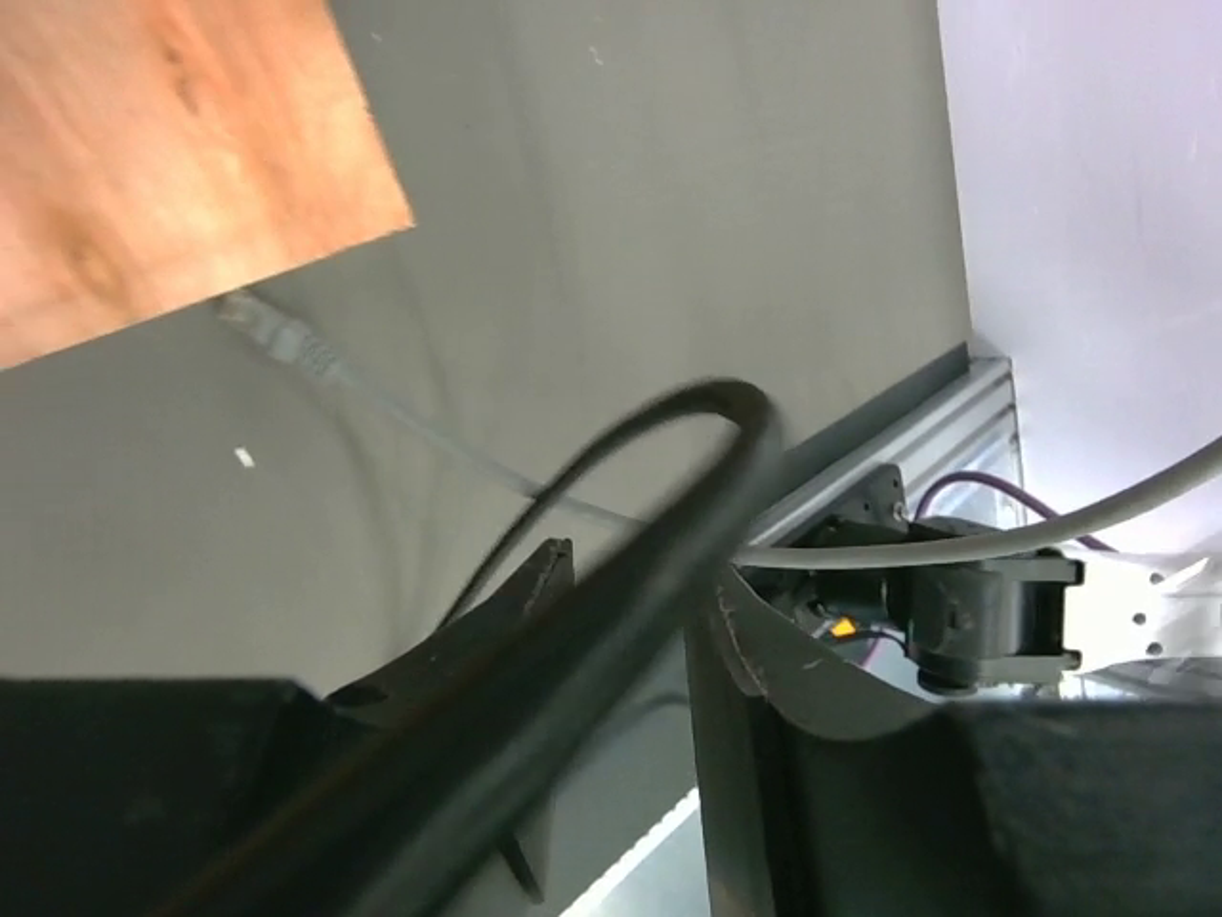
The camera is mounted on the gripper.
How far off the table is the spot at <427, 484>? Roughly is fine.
~0 millimeters
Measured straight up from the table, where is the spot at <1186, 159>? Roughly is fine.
~139 millimeters
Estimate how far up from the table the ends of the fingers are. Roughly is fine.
~184 millimeters
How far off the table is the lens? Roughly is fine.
~294 millimeters
